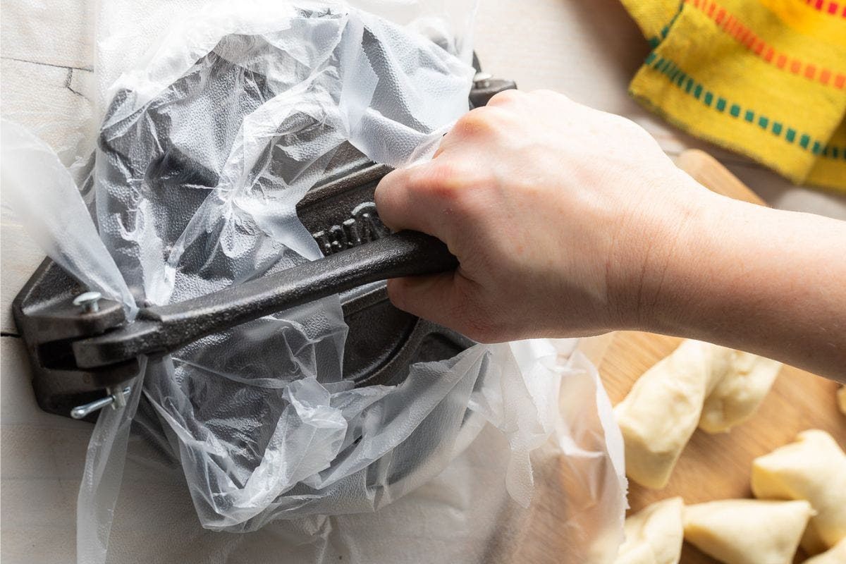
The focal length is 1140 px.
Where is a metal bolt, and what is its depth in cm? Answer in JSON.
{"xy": [102, 402], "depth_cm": 47.9}
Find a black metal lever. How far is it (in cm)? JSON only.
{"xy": [266, 298], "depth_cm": 46.3}
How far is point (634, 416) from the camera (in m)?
0.687
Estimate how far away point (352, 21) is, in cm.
53.0
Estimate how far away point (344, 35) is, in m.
0.532
